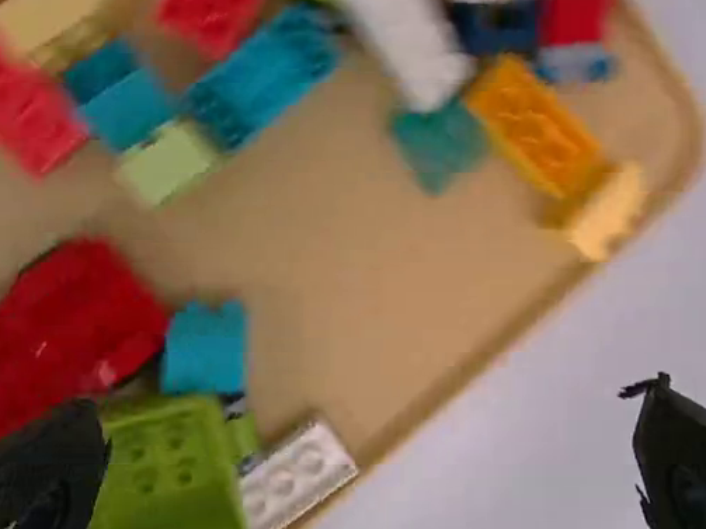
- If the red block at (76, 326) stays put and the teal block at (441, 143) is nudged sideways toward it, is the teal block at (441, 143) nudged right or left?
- left
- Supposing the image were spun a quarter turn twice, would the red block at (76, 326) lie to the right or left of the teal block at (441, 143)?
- right
